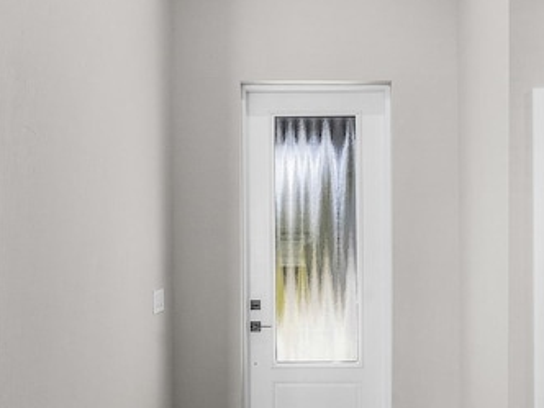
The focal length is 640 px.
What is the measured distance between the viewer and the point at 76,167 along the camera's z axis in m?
2.12

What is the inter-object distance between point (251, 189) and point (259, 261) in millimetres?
406

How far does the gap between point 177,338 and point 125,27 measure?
5.33ft

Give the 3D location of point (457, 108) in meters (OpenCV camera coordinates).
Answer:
(1.00, -0.50, 3.42)

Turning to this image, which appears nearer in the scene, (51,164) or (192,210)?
(51,164)

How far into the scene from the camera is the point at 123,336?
256cm

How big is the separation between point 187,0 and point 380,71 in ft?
3.64

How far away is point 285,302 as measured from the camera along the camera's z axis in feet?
11.8

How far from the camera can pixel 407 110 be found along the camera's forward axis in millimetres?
3456

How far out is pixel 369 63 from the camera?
350 cm

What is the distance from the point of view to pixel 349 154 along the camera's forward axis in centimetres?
361

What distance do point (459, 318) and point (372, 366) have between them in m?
0.56

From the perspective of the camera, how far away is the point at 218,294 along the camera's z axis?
3462 millimetres

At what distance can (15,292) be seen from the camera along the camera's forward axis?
1.66 metres

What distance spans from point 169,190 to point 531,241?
186 centimetres

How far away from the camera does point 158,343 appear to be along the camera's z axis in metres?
3.12

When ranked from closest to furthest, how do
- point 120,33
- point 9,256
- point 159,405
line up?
point 9,256, point 120,33, point 159,405

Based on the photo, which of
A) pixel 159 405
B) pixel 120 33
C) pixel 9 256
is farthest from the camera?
pixel 159 405

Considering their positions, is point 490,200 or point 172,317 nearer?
point 490,200

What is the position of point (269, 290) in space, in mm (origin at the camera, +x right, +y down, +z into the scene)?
(-11, 491, 3570)

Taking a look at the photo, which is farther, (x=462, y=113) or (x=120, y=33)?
(x=462, y=113)

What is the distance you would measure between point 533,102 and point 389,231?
1.17 metres

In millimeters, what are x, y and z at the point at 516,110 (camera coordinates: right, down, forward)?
(981, -371, 2540)
